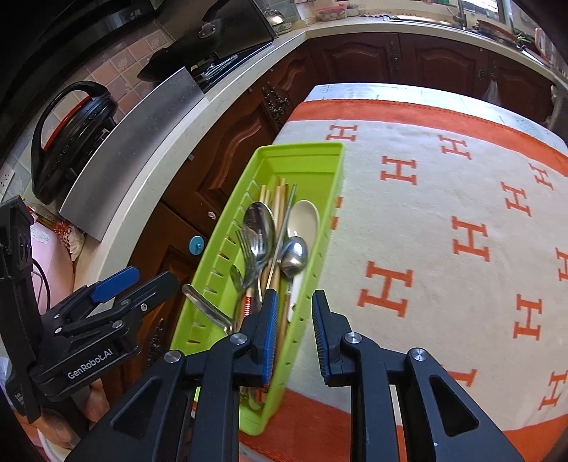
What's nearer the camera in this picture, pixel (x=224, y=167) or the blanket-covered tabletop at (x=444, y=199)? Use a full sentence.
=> In this photo, of pixel (x=224, y=167) and the blanket-covered tabletop at (x=444, y=199), the one closer to the camera is the blanket-covered tabletop at (x=444, y=199).
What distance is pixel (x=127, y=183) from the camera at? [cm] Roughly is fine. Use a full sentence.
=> From the lens, pixel (x=127, y=183) is about 26 cm away.
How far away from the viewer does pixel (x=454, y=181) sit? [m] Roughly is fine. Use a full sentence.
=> The distance from the camera to pixel (x=454, y=181) is 0.21 m.
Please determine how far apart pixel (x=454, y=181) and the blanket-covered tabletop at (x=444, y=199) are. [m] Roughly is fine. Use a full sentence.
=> Between pixel (x=454, y=181) and the blanket-covered tabletop at (x=444, y=199), the distance is 0.04 m.
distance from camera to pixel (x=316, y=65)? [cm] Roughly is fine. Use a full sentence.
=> The camera sees pixel (x=316, y=65) at a depth of 67 cm.
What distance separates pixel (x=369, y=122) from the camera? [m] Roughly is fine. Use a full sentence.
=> From where the picture was taken, pixel (x=369, y=122) is about 0.30 m away.
